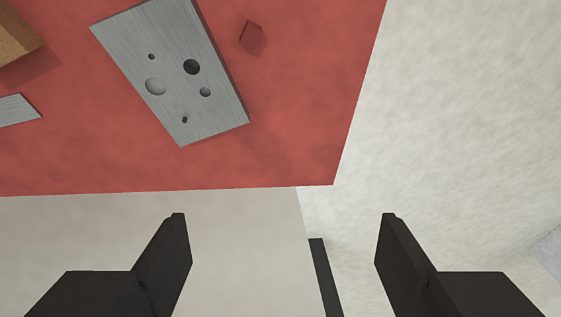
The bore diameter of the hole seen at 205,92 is 13 mm.
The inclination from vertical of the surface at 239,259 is 0°.
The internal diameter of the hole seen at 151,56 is 7 mm.
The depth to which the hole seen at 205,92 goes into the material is 8 mm.
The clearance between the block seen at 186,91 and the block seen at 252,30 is 28 mm.
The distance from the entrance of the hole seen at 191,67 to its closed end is 24 mm.
